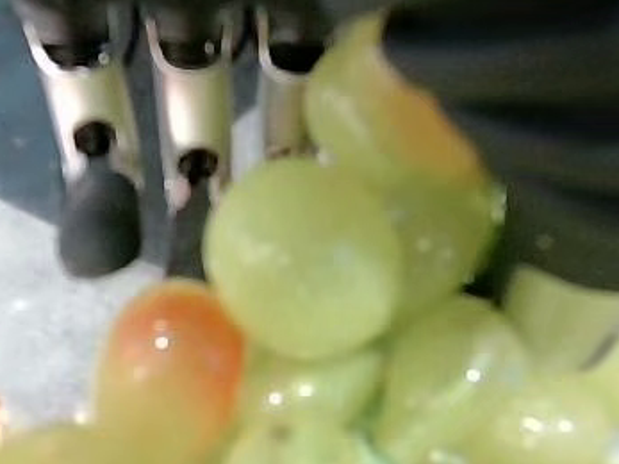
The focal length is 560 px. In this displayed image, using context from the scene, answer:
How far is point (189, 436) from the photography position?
0.264ft

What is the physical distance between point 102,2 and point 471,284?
2.72 inches

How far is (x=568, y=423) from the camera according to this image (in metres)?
0.087

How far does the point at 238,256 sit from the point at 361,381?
2.7cm

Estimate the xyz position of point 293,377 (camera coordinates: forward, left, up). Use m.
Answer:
(0.081, 0.002, -0.022)

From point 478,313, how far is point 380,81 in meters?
0.037

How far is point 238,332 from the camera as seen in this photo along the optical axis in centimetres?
8.3

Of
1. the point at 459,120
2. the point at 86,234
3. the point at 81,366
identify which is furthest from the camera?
the point at 81,366

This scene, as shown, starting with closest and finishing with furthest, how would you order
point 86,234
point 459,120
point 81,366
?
1. point 459,120
2. point 86,234
3. point 81,366

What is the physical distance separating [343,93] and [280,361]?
0.043 m

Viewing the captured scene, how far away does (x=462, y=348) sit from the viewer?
0.266ft

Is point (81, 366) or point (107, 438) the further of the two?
point (81, 366)

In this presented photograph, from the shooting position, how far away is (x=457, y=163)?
0.087 metres

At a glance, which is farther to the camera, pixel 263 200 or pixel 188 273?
pixel 188 273

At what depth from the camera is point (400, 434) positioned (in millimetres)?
81

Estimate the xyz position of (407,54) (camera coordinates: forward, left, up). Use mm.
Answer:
(65, -10, 18)

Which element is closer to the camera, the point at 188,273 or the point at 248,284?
the point at 248,284

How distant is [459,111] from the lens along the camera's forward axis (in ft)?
0.221

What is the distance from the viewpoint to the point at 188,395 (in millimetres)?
81

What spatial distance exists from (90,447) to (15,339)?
22.68 inches

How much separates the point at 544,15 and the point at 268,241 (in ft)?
0.126

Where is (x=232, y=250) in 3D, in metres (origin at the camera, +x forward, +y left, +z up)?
(0.078, 0.011, -0.003)

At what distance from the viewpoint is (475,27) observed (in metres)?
0.060
